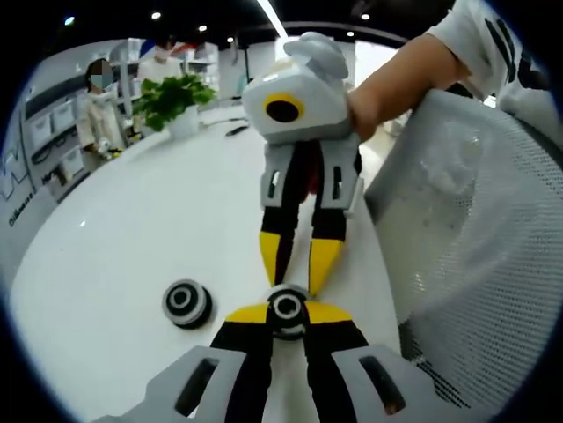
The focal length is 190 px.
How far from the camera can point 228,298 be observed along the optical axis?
145 millimetres

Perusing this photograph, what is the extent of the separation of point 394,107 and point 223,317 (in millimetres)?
301

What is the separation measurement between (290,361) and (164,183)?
374mm

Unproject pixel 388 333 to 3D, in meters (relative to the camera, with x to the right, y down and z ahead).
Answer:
(0.082, 0.093, 0.111)

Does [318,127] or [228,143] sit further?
[228,143]

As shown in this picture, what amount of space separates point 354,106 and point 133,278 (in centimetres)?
29.9

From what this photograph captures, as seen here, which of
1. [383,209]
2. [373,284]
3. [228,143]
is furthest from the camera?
[228,143]

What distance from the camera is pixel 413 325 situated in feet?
0.437

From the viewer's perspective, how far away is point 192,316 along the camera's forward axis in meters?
0.114

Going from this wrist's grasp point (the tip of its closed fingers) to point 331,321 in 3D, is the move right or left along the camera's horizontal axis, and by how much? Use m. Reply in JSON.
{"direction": "right", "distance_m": 0.019}

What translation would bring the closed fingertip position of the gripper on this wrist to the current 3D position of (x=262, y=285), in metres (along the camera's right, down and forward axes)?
(-0.024, 0.002, 0.041)

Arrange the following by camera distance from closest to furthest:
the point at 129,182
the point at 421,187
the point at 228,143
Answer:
the point at 421,187, the point at 129,182, the point at 228,143

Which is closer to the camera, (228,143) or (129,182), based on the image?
(129,182)

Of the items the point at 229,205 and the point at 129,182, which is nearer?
the point at 229,205

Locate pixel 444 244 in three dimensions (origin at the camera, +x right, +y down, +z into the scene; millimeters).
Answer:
(155, 27, 132)

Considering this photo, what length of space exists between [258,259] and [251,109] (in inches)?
5.24

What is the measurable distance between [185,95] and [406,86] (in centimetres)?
71.2

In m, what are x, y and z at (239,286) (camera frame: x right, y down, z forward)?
(-0.041, 0.062, 0.155)

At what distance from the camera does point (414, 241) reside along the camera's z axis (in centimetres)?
17.2

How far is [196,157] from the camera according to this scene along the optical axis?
1.387ft

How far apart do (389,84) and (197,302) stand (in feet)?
1.021

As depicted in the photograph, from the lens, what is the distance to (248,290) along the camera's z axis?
0.152 meters

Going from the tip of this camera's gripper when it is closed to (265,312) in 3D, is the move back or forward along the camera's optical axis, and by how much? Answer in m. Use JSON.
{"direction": "back", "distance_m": 0.018}

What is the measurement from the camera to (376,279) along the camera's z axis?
5.98 inches

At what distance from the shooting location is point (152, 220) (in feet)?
0.760

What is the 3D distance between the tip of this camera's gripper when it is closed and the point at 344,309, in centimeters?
5.1

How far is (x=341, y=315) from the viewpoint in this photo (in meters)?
0.083
